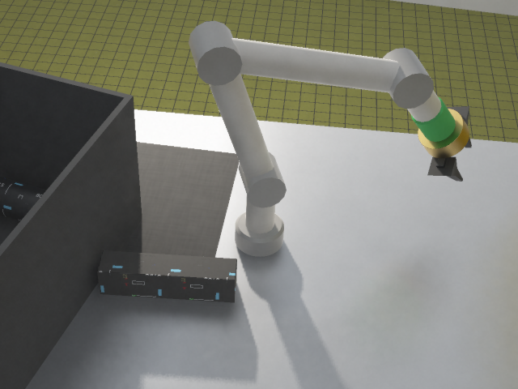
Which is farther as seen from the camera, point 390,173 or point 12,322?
point 390,173

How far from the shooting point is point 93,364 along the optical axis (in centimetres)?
108.7

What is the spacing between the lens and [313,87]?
10.191 ft

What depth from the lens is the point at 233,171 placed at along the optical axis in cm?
137.2

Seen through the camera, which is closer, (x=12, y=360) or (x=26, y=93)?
(x=12, y=360)

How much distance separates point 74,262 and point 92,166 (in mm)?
124

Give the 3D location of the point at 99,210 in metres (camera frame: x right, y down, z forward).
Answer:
(-0.206, 0.020, 1.131)

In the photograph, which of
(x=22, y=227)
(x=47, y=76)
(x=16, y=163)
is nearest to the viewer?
(x=22, y=227)

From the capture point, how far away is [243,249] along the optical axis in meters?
1.232

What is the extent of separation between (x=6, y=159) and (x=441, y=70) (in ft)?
7.288

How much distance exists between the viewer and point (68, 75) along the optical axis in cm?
310.4

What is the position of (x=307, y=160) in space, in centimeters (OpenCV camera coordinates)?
(7.7, -5.4, 139.8)

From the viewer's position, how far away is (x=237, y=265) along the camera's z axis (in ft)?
4.008

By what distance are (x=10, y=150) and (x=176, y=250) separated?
0.942 ft

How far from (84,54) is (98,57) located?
56 millimetres

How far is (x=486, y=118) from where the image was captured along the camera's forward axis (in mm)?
3002

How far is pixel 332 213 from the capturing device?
1.308m
